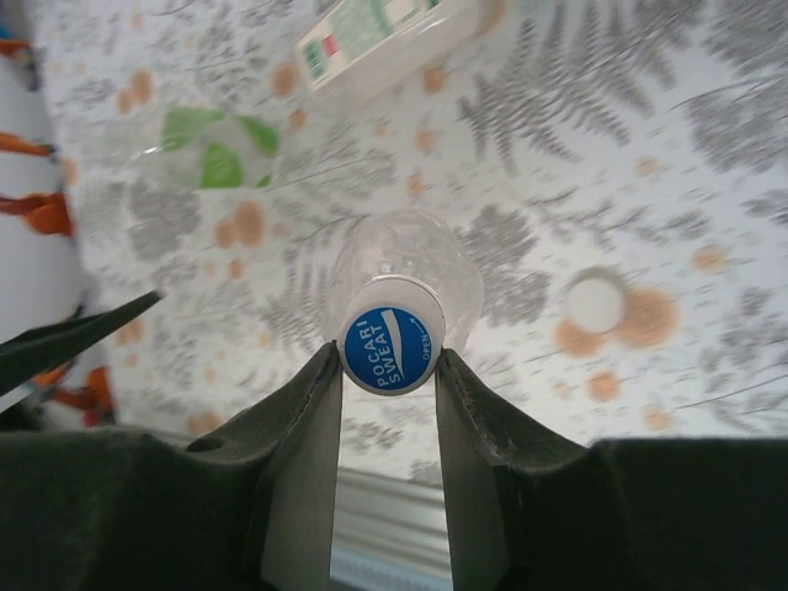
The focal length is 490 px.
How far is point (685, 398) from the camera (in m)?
0.31
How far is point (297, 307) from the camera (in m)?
0.48
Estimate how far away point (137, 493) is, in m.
0.03
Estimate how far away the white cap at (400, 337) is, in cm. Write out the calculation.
Physical size ≈ 3.0 cm
Edge pixels: (345, 319), (439, 351)
Apparent size = √((439 - 345)² + (351 - 319)²) = 99 px
Depth = focal length × physical size / apparent size = 490 × 3.0 / 99 = 14.8 cm
